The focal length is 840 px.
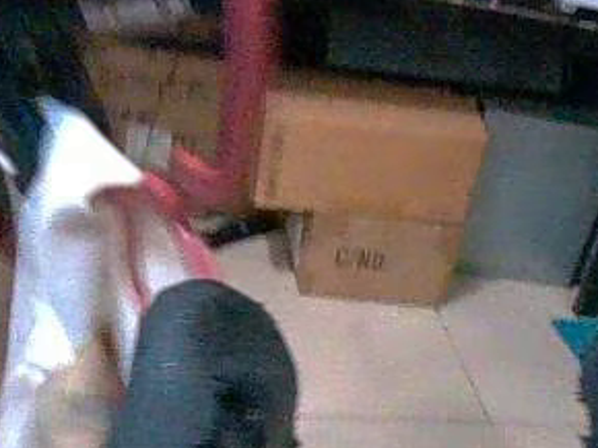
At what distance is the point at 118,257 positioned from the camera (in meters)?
0.253

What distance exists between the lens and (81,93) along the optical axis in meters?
0.283

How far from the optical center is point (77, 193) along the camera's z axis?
241 millimetres

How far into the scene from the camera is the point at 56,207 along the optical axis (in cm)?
24.2

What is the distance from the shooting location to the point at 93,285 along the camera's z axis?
25.5cm

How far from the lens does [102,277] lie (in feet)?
0.833

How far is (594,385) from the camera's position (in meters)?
0.095
